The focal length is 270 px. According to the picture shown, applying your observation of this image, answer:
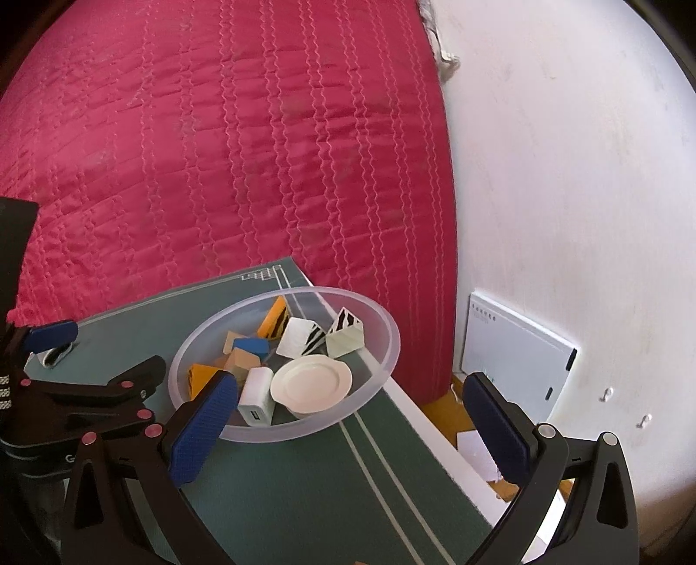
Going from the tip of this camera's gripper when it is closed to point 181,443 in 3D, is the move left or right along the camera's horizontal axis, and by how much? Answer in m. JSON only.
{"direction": "left", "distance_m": 0.051}

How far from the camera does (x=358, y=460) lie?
159 mm

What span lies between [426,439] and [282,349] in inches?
6.18

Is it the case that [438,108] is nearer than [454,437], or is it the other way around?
[438,108]

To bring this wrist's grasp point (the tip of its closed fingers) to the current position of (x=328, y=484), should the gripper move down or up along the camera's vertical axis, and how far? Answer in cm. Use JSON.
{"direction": "down", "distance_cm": 8.8}

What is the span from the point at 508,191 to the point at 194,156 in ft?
2.435

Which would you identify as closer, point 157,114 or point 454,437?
point 157,114

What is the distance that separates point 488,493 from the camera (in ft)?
0.380

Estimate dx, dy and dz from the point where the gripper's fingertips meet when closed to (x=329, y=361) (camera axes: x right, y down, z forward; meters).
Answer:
(-0.018, 0.021, 0.095)

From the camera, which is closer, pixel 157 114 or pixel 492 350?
pixel 157 114

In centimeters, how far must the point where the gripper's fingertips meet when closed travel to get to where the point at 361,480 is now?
8.7

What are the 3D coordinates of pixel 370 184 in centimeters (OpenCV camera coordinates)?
(5.2, -26.7, 61.4)

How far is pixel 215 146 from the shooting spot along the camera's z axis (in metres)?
0.455

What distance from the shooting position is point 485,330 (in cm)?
76.4

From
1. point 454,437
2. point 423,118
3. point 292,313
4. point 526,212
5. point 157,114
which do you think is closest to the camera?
point 292,313

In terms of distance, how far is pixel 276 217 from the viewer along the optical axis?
1.851ft

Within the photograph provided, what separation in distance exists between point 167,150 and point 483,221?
820 millimetres

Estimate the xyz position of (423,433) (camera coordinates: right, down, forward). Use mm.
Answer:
(55, 102, 172)

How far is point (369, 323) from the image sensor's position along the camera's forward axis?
0.282m

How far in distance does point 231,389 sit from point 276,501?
9.8cm

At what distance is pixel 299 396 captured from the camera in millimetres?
193

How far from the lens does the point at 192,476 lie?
0.060m

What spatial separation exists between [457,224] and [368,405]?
721mm

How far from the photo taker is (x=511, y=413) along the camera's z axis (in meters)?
0.071

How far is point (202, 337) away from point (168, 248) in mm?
352

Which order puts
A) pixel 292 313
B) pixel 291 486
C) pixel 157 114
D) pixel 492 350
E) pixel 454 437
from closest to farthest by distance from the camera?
pixel 291 486 < pixel 292 313 < pixel 157 114 < pixel 492 350 < pixel 454 437

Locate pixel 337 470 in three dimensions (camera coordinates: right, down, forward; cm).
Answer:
(-0.8, 11.9, 15.3)
